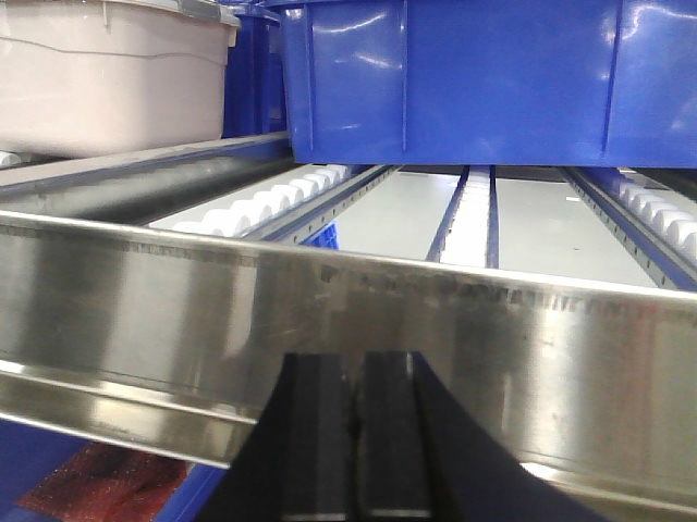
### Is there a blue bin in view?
yes

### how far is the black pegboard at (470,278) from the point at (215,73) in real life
no black pegboard visible

